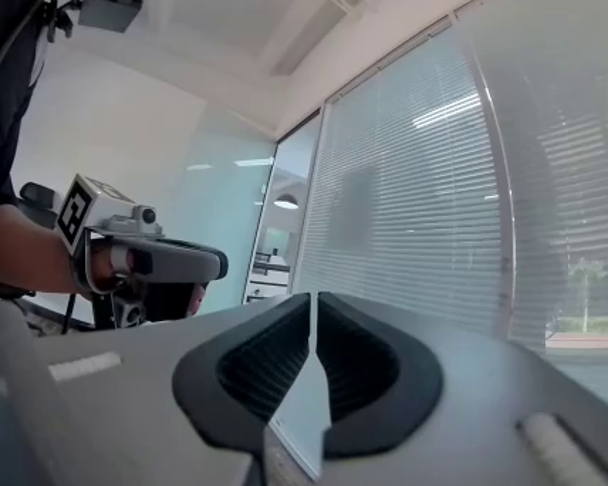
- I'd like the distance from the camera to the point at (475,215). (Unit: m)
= 0.539
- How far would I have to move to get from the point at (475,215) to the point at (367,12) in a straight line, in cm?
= 181.4
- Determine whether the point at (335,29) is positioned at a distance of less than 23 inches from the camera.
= No.
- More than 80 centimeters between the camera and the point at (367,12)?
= Yes.
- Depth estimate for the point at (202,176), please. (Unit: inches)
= 68.0
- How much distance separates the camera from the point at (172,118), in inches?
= 58.9
